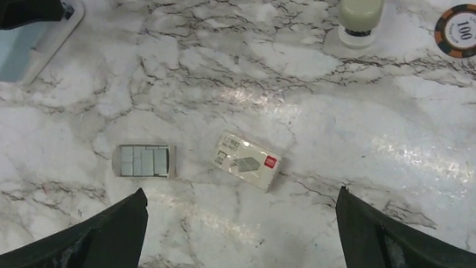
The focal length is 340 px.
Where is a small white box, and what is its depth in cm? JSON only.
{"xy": [241, 158], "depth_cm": 27.6}
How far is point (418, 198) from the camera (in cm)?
25.9
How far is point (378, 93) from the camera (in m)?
0.268
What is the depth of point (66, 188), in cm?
33.5
